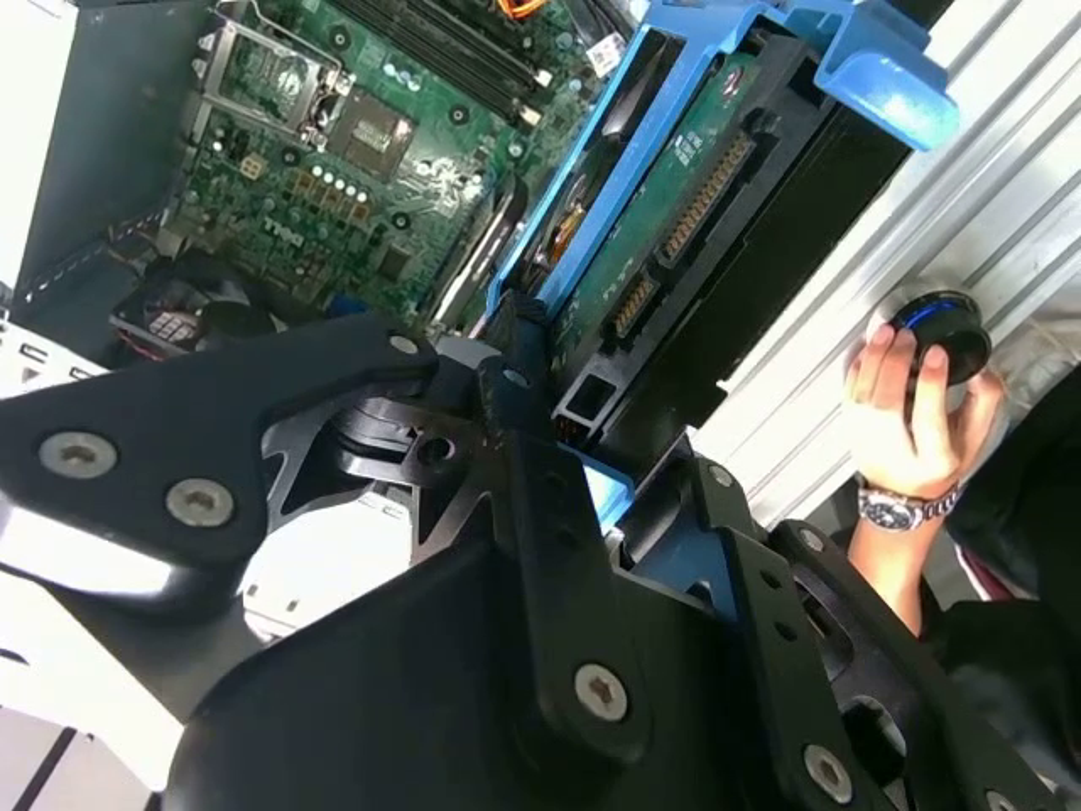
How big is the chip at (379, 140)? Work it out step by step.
Actual size ≈ 4.1 cm
Edges: (339, 117), (404, 154)
Apparent size = √((404 - 339)² + (154 - 117)²) = 75 px
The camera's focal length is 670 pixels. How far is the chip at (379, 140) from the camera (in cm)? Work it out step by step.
Distance from the camera = focal length × actual size / apparent size = 670 × 4.1 / 75 = 36.6 cm
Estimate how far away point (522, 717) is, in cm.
6.1
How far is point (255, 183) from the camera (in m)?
0.408
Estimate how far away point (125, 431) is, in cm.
7.0
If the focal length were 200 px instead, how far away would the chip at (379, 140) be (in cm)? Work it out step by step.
Distance from the camera = focal length × actual size / apparent size = 200 × 4.1 / 75 = 10.9 cm
